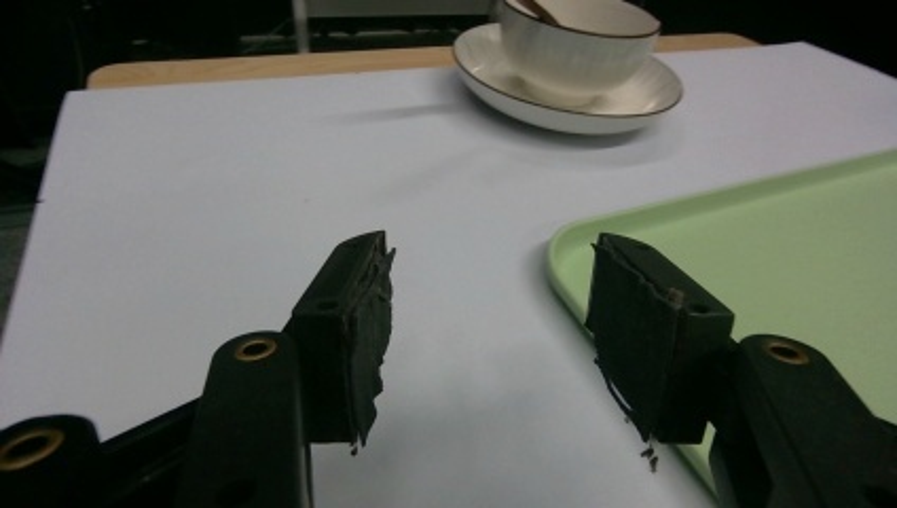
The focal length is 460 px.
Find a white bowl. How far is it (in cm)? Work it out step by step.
Pixel: (574, 58)
Edge pixels: (504, 52), (650, 52)
Span in pixels = 650 - 504 = 146 px
Real span ≈ 10.1 cm
Distance from the camera = focal length * real span / span in pixels = 460 * 10.1 / 146 = 31.8 cm
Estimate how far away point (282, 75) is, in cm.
40.6
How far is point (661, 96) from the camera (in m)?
0.354
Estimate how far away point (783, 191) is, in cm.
30.9
